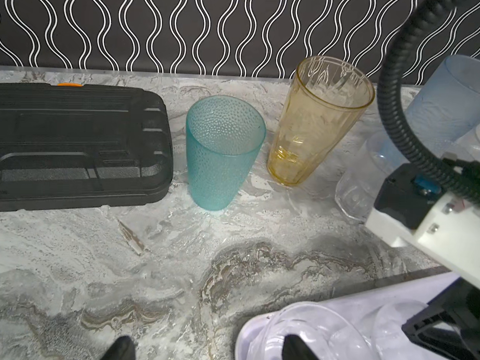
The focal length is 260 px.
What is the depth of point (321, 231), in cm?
33.8
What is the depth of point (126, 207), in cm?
32.0
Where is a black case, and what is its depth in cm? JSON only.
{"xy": [31, 146], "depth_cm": 26.7}
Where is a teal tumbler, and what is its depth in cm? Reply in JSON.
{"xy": [225, 125], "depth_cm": 28.6}
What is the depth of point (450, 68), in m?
0.320
